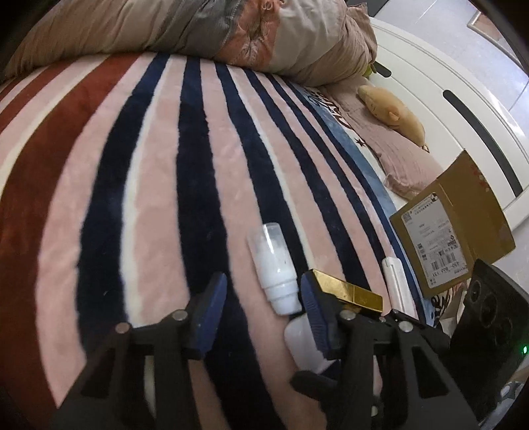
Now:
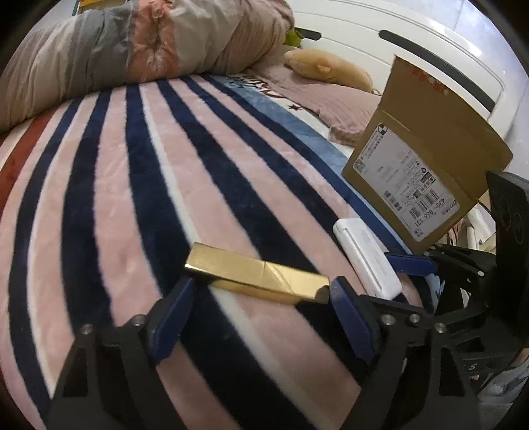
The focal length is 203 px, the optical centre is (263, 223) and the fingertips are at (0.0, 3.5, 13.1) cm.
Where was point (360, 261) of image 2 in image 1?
[395, 290]
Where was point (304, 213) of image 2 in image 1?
[367, 244]
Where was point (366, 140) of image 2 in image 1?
[419, 200]
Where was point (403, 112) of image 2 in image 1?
[453, 191]
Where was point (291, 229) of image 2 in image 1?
[360, 255]
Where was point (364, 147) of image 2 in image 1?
[416, 205]
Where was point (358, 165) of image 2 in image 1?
[406, 216]
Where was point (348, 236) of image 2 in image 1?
[392, 271]
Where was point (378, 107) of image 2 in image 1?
[436, 180]
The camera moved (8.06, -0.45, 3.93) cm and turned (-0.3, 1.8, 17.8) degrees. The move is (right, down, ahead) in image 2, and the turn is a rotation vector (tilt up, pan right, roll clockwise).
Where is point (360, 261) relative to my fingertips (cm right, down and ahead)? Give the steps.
Same point in image 1: (395, 290)
Lens distortion: too large to triangulate
Estimated depth ≈ 14.7 cm
Right of the camera ≈ 7.7 cm
Down from the camera ≈ 3.0 cm
Offset = (right, down, depth) - fingertips = (7.7, 3.0, 14.7) - (0.0, 3.5, 13.1) = (7.7, -0.5, 1.6) cm
Between the fingers? no
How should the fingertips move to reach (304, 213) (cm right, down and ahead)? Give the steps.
Same point in image 1: (367, 244)
Lens distortion: too large to triangulate
Estimated depth ≈ 18.0 cm
Right of the camera = (x - centre x) * depth / focal length = (304 - 263) * 18.0 / 203 = 3.6 cm
Down from the camera = (y - centre y) * depth / focal length = (213 - 223) * 18.0 / 203 = -0.9 cm
Offset = (right, down, depth) - fingertips = (3.6, -0.9, 18.0) - (0.0, 3.5, 13.1) = (3.6, -4.4, 4.9) cm
Between the fingers? no
